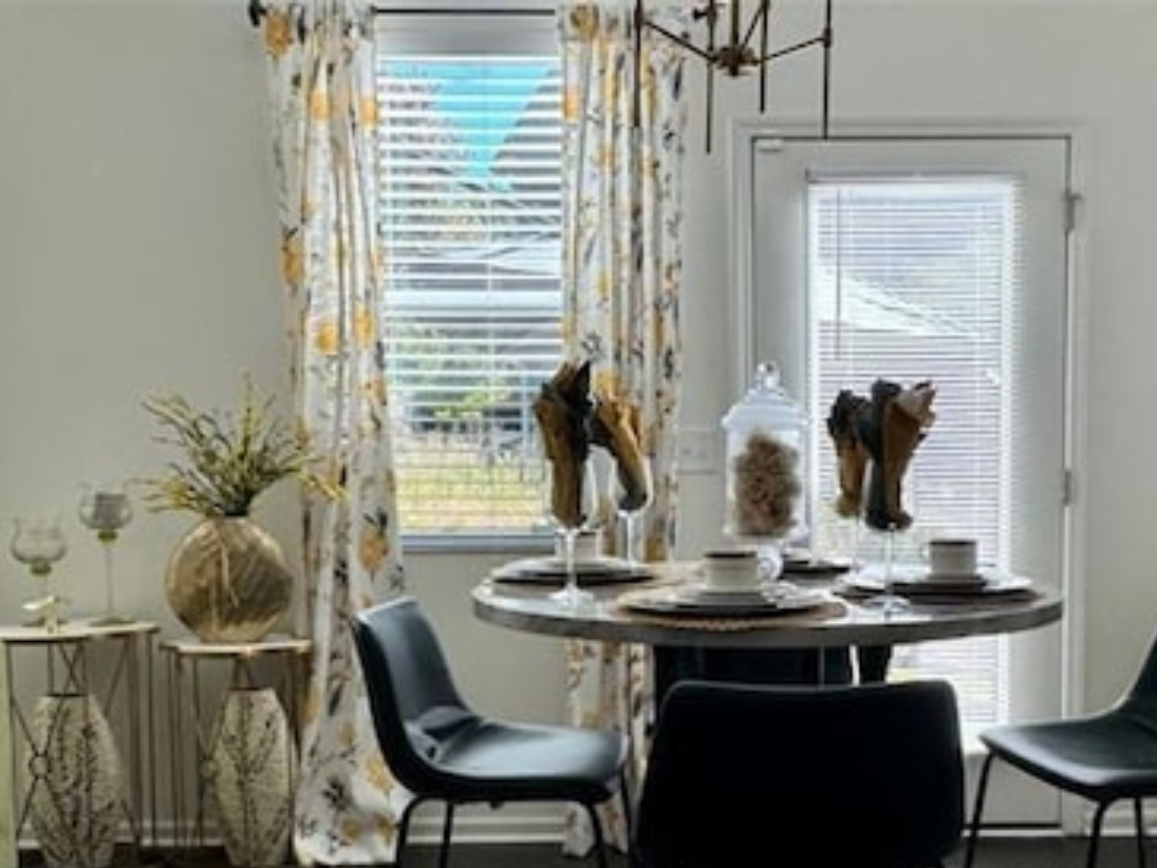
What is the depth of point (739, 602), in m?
2.189
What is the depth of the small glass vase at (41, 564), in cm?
381.2
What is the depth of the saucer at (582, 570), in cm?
264.6
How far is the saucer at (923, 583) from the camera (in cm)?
239.5
